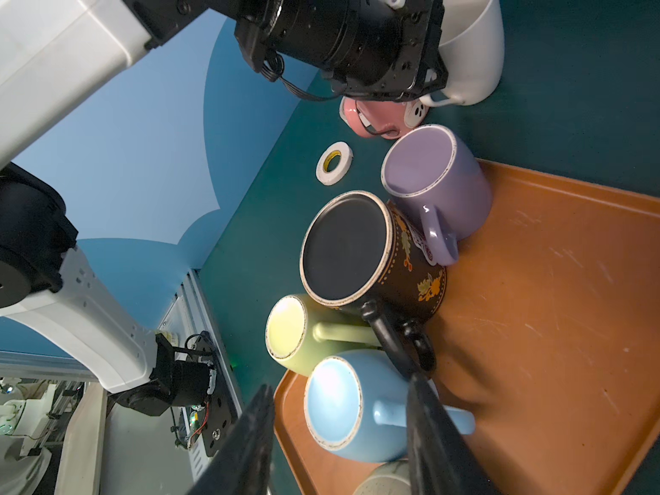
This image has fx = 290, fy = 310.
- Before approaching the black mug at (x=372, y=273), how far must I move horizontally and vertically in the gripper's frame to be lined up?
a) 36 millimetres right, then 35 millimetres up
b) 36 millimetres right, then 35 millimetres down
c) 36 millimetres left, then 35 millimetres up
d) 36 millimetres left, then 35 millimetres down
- b) 36 millimetres right, then 35 millimetres down
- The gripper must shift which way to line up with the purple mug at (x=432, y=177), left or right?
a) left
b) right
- b) right
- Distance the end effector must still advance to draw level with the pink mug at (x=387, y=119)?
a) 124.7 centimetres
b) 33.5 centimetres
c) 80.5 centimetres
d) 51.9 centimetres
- b) 33.5 centimetres
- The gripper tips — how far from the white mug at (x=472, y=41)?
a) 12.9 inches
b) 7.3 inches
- a) 12.9 inches
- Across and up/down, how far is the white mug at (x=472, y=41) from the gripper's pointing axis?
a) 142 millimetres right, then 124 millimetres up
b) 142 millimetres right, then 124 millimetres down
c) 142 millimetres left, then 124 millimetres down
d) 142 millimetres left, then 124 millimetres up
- a) 142 millimetres right, then 124 millimetres up
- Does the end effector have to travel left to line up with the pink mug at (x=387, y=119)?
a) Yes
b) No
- b) No
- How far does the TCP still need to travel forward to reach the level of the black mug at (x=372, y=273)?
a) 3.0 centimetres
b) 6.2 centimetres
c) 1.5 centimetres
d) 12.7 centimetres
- d) 12.7 centimetres
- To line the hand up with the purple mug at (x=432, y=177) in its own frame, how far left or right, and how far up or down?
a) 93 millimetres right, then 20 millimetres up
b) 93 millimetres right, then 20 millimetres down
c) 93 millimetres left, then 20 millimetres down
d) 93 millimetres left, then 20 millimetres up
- a) 93 millimetres right, then 20 millimetres up
